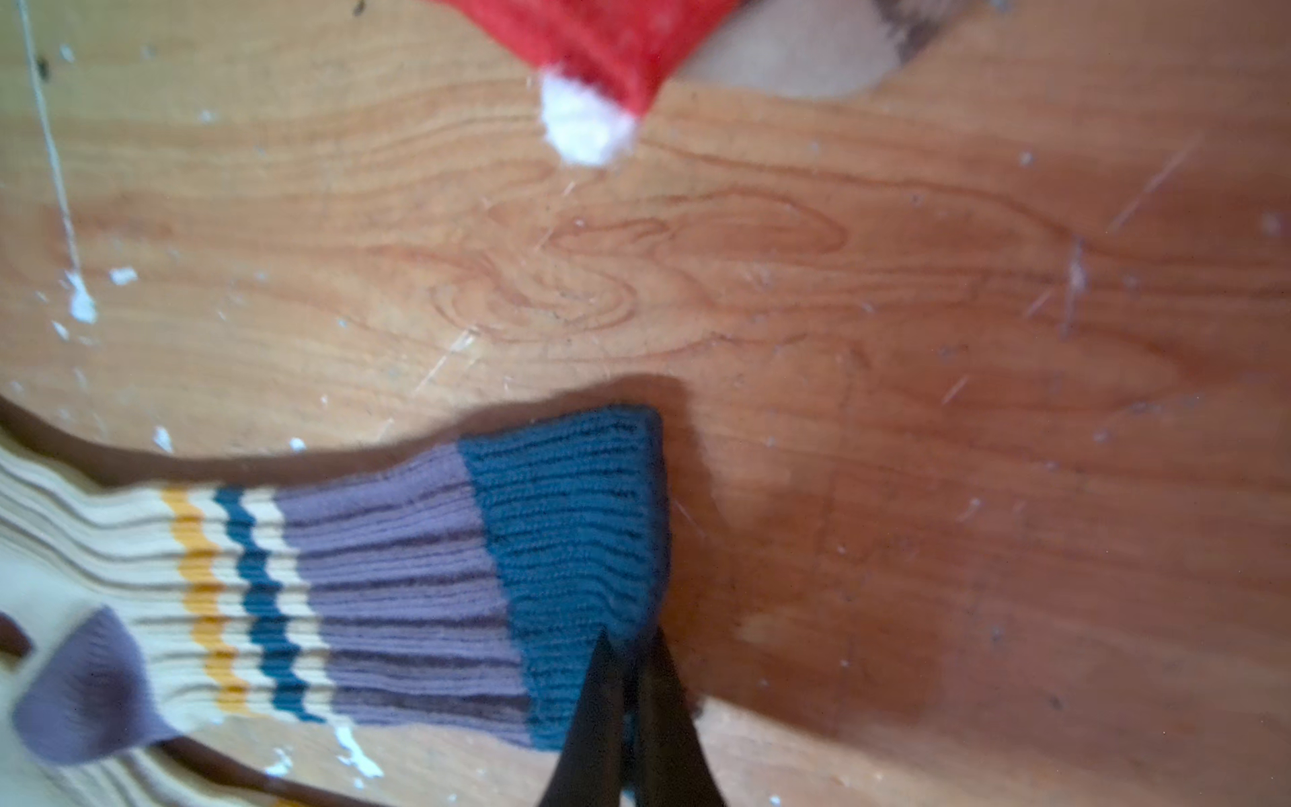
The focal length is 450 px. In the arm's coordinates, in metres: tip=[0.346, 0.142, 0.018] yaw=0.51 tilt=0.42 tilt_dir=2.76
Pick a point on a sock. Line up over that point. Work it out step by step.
Sock: at (419, 592)
Going straight down, the gripper lands at: (640, 639)
Gap right in the image ≈ -0.054 m
Gap up in the image ≈ 0.004 m
Image right, in the arm's axes = (cos(yaw), sin(yaw)) = (cos(0.51), sin(0.51)) = (0.873, 0.488)
Image up, in the arm's axes = (-sin(yaw), cos(yaw)) = (-0.488, 0.873)
Move = gap right × image right + gap up × image up = -0.054 × (0.873, 0.488) + 0.004 × (-0.488, 0.873) = (-0.049, -0.023) m
Goal = tip + move = (0.346, 0.142) + (-0.049, -0.023) = (0.297, 0.119) m
Distance to move = √((-0.049)² + (-0.023)²) = 0.054 m
Lined up before the move (within 0.02 m)? 0.054 ≥ 0.02, so no
